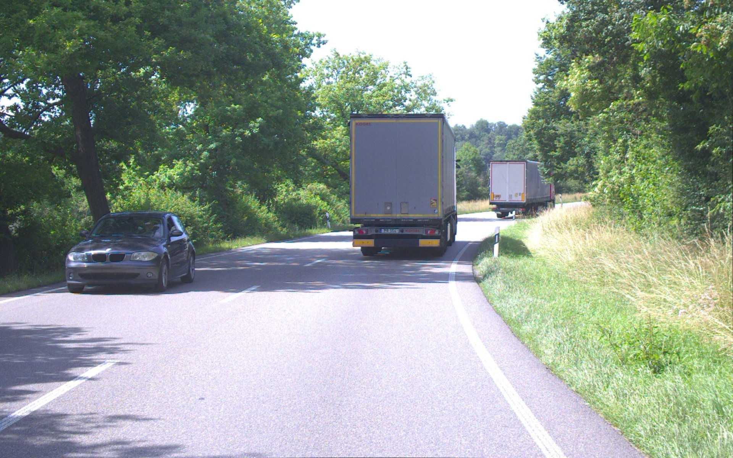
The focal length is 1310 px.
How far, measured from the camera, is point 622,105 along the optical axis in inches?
1637

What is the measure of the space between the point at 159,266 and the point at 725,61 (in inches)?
407

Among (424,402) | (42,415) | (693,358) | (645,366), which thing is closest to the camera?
(42,415)

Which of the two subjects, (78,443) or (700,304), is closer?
(78,443)

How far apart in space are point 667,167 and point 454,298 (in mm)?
13310

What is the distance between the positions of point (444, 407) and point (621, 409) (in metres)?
1.34

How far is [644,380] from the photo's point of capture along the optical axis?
34.1 ft

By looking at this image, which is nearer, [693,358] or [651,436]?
[651,436]

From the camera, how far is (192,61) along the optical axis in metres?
26.9

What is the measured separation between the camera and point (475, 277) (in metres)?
27.5

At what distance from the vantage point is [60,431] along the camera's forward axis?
886 centimetres

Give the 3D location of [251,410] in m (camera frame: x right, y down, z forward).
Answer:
(-0.85, 1.38, 9.81)

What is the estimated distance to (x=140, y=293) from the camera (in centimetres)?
2252

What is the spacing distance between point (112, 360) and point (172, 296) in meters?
8.83

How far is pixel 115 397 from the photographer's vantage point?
10.4 metres

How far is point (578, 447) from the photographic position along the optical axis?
828 centimetres

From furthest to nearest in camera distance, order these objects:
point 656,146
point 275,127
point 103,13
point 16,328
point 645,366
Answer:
point 275,127, point 656,146, point 103,13, point 16,328, point 645,366

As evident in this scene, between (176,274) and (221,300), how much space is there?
2895 mm

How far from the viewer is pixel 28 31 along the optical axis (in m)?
25.1

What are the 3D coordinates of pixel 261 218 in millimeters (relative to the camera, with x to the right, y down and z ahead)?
(-4649, -270, 59447)

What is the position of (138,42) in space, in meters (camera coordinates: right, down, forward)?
(-4.39, -3.53, 25.50)

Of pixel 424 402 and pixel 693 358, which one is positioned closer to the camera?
pixel 424 402

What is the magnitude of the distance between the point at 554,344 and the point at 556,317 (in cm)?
179
